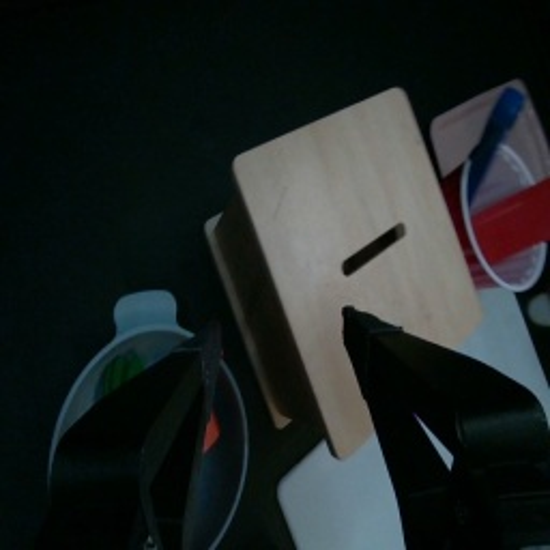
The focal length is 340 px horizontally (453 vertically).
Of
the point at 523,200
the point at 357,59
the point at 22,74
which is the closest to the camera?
the point at 523,200

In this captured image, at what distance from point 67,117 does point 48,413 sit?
0.526 ft

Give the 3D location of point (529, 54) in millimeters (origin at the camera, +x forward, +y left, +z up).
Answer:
(473, -359, 237)

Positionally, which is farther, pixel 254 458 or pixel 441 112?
pixel 441 112

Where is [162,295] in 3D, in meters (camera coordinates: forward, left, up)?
(0.245, 0.083, -0.010)

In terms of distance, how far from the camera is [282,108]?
31.6 centimetres

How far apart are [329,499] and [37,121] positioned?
1.011 ft

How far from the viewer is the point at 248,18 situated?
1.062 ft

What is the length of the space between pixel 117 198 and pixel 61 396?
0.109 meters

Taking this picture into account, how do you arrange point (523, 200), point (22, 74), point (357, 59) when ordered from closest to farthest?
point (523, 200), point (22, 74), point (357, 59)

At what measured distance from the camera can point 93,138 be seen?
0.253m

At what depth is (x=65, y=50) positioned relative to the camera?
260 millimetres

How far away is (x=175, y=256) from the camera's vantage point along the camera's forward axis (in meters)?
0.256

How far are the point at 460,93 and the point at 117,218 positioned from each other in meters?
0.396

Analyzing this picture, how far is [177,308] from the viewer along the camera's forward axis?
0.823ft

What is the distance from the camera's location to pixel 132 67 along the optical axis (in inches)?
10.81

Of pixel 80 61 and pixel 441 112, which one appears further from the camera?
pixel 441 112

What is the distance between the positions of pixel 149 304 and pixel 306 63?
239 mm

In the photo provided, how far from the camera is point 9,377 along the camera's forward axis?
0.687ft

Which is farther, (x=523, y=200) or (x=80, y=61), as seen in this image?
(x=80, y=61)

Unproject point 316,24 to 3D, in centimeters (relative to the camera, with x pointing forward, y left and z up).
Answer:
(35.9, -4.4, 20.3)

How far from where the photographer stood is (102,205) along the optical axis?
24.6 centimetres

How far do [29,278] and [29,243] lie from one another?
0.059ft
